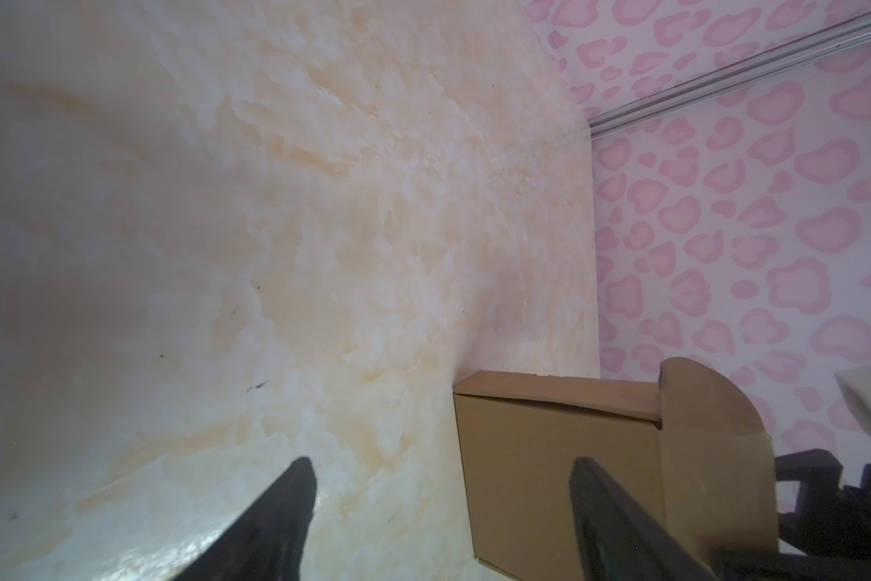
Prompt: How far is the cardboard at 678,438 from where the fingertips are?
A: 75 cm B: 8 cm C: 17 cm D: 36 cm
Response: C

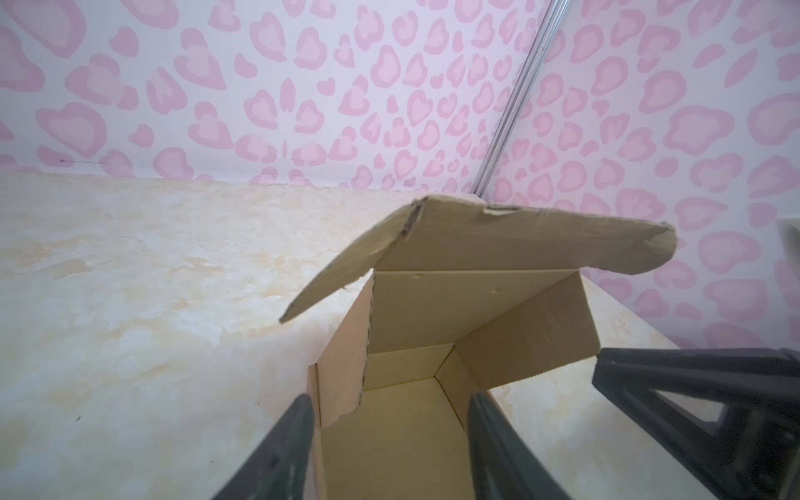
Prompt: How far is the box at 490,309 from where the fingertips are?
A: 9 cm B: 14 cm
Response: B

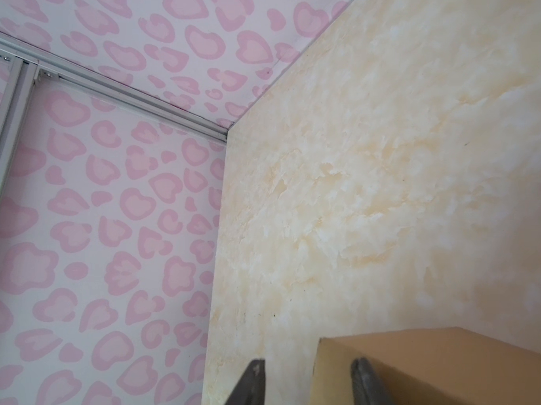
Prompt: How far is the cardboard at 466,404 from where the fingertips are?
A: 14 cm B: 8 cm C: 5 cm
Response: C

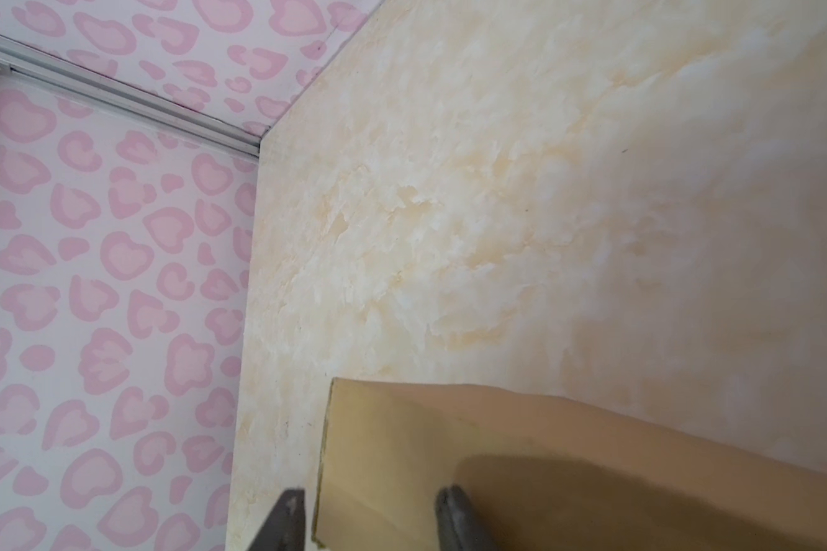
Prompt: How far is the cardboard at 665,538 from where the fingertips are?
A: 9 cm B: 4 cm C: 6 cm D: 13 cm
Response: C

